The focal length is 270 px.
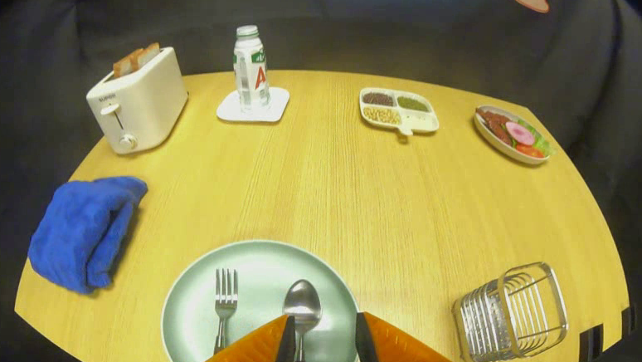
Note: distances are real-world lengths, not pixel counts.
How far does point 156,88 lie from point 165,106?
2.02 inches

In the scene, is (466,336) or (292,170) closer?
(466,336)

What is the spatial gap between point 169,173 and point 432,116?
44.8 cm

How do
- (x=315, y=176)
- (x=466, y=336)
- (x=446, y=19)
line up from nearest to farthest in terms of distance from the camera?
(x=466, y=336) < (x=315, y=176) < (x=446, y=19)

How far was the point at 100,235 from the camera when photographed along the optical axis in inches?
8.13

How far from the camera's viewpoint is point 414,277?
0.268 m

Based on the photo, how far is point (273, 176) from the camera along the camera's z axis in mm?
351

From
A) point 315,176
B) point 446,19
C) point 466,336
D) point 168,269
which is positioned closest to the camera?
point 466,336

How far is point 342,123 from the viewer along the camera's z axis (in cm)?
42.2

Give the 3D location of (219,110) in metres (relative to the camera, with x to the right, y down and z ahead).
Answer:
(-0.181, -0.147, 0.441)

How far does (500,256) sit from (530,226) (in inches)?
3.63

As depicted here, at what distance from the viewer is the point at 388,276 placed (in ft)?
0.861

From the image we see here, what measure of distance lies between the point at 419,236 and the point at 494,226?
0.121m

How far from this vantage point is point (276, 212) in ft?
1.037

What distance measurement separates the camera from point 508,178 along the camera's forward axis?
1.183ft

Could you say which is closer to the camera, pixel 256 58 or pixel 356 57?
pixel 256 58

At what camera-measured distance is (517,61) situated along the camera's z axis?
1.593 ft

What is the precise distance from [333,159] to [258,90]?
0.191 m

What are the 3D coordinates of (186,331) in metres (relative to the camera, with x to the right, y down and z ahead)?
(-0.129, 0.157, 0.187)

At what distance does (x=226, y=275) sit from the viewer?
0.231 meters

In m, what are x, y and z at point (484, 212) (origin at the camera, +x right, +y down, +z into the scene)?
(0.228, 0.046, 0.320)

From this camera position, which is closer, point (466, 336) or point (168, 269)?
point (466, 336)

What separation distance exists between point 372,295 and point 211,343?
172 millimetres
